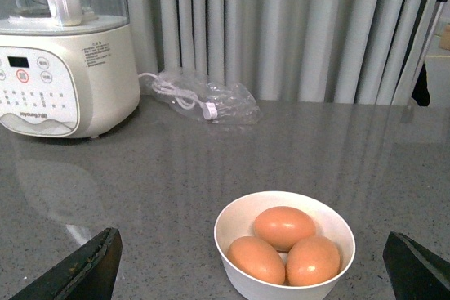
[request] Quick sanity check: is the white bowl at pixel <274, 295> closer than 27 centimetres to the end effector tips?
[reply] yes
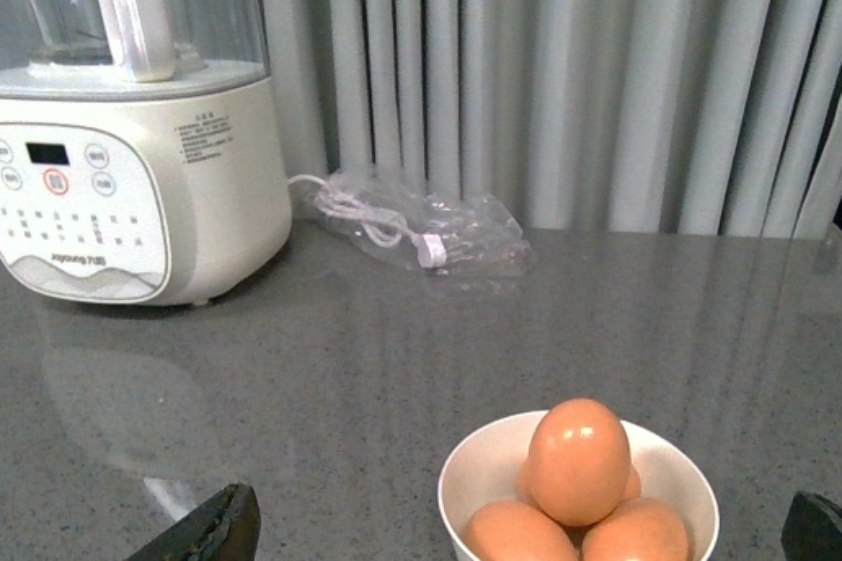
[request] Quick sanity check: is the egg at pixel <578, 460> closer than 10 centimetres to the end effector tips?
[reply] no
